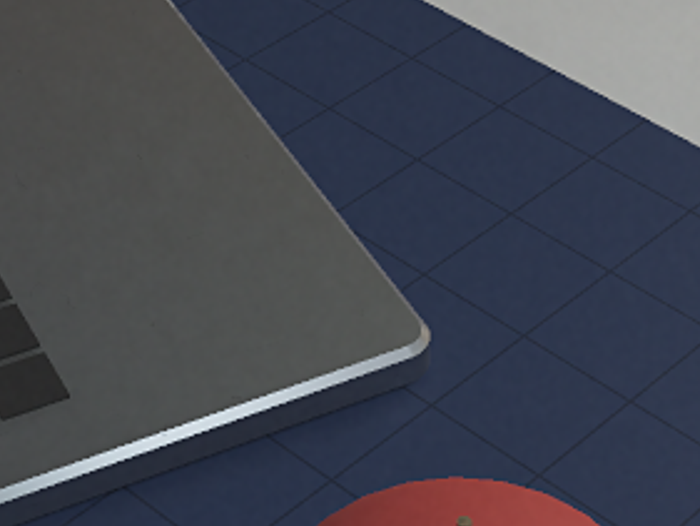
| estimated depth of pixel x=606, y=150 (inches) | 23 |
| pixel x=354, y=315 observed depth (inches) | 21 |
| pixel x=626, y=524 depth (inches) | 19 |
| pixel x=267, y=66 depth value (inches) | 24 |
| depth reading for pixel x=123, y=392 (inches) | 20 |
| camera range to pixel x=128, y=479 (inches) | 19 |
